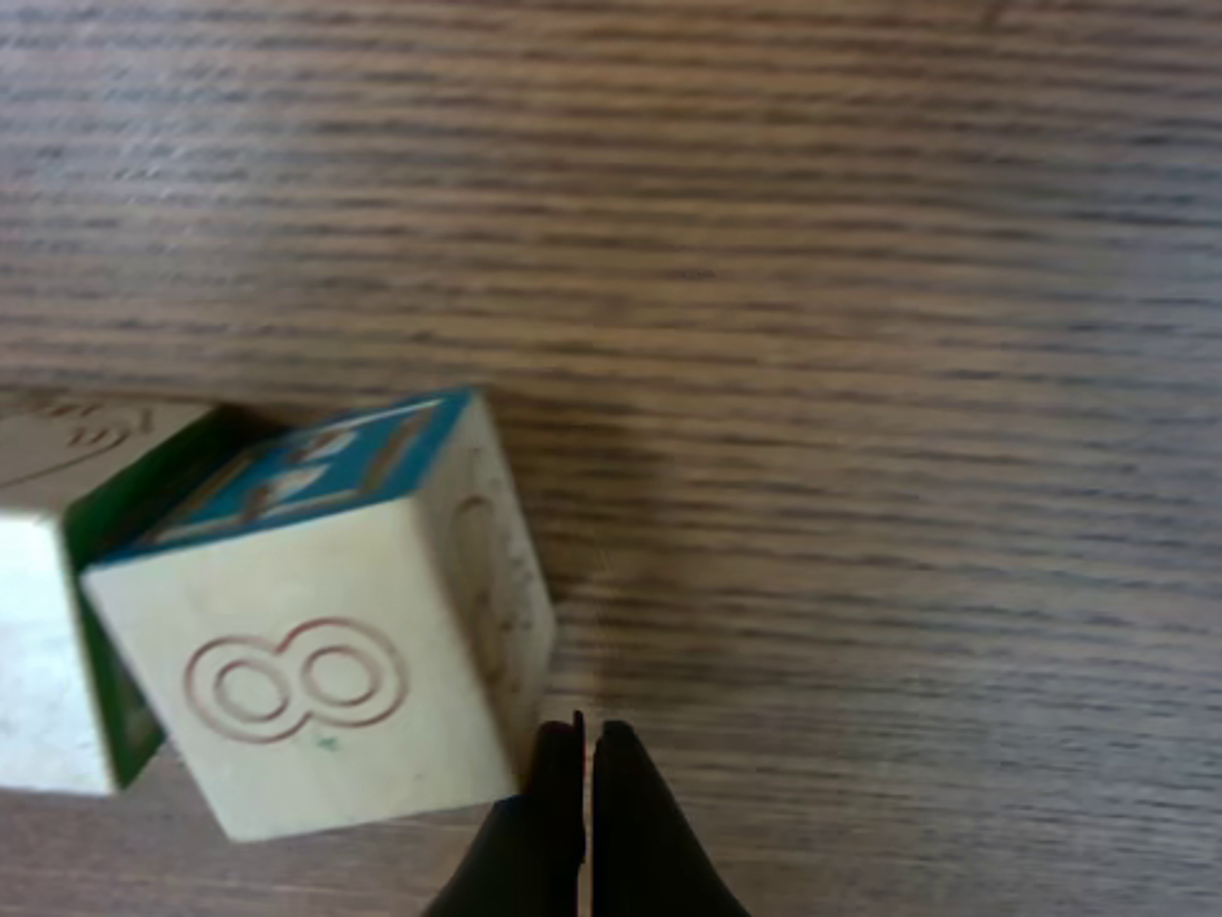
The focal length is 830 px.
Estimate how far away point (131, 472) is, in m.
0.074
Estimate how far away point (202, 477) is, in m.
0.083
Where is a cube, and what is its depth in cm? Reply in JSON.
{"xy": [324, 610], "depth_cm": 6.7}
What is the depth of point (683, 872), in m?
0.061
